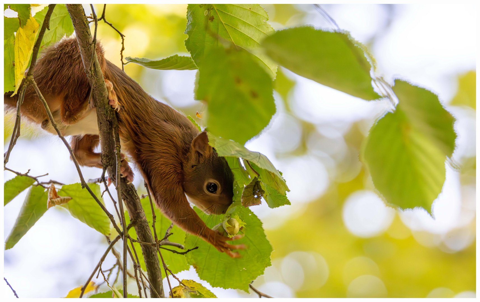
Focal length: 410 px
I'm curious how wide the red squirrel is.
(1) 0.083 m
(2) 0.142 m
1

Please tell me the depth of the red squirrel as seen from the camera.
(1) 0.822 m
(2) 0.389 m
2

